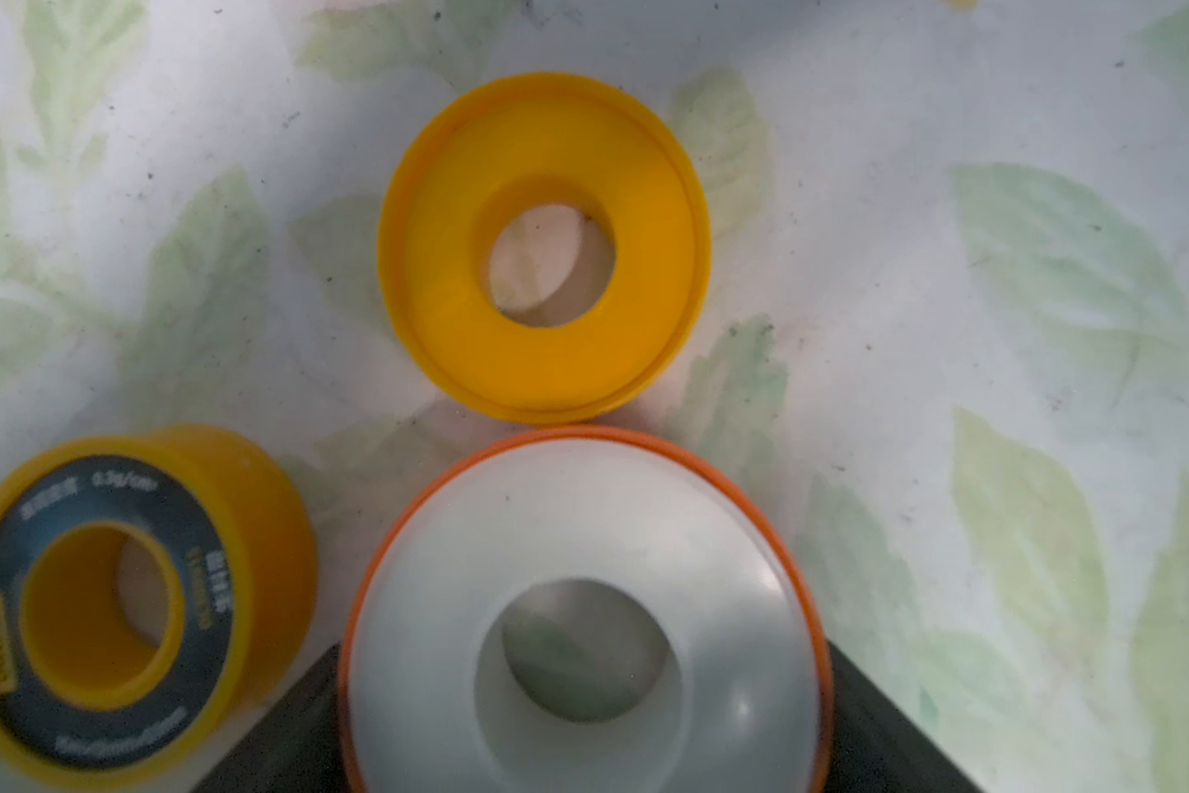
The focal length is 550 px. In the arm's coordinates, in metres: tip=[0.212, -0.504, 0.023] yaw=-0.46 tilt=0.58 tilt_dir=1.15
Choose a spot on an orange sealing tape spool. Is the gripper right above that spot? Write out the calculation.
Orange sealing tape spool: at (91, 705)
Where the gripper would land: (577, 628)
Error right in the picture ≈ -0.080 m
Error up in the picture ≈ -0.007 m
Picture right, in the arm's axes = (cos(yaw), sin(yaw)) = (cos(-0.46), sin(-0.46)) = (0.896, -0.444)
Picture up, in the arm's axes = (-sin(yaw), cos(yaw)) = (0.444, 0.896)
Move = error right * picture right + error up * picture up = -0.080 * (0.896, -0.444) + (-0.007) * (0.444, 0.896) = (-0.075, 0.029) m
New position = tip + move = (0.212, -0.504) + (-0.075, 0.029) = (0.137, -0.475) m
Distance to move = sqrt((-0.075)^2 + 0.029^2) = 0.080 m
Lined up (within 0.02 m)? 0.080 >= 0.02, so no
